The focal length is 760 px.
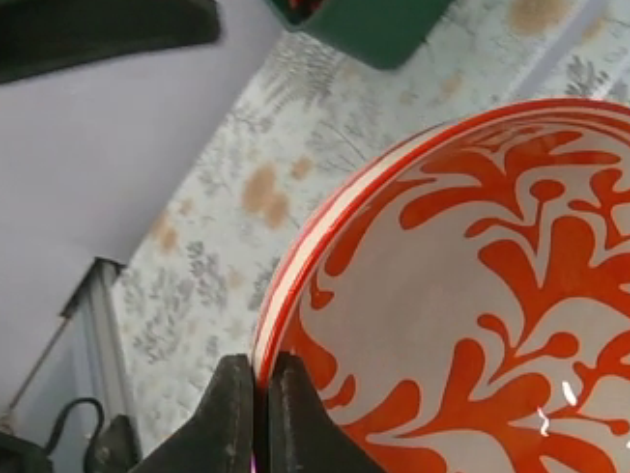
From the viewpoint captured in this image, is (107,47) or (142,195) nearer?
(107,47)

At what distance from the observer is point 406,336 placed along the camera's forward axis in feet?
0.611

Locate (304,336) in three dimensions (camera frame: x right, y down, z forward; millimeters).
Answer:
(-2, 23, 169)

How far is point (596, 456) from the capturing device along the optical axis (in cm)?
18.7

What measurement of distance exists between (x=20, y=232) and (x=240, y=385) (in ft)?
2.387

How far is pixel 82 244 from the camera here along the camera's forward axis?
82.0 cm

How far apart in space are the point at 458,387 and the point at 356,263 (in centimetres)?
4.6

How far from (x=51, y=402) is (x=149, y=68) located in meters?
0.390

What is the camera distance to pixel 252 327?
0.573 metres

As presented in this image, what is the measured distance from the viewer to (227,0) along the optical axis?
2.302 ft

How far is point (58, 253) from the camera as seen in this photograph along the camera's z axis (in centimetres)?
81.8

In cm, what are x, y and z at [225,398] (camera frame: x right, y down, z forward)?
(-1.4, 2.5, 11.4)

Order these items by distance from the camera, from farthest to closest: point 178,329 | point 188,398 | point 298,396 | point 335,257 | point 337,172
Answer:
point 178,329 → point 188,398 → point 337,172 → point 335,257 → point 298,396

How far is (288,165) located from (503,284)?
1.400 ft

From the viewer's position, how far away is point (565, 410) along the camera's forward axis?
191 mm

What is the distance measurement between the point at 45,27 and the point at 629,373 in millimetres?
186

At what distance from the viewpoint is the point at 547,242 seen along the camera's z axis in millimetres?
185

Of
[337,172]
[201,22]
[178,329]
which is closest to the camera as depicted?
[201,22]

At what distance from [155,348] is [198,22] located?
0.505 m

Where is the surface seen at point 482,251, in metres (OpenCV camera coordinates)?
(0.040, 0.004, 0.186)

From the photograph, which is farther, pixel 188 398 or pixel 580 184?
pixel 188 398

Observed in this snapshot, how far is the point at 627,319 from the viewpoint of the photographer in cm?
18.6
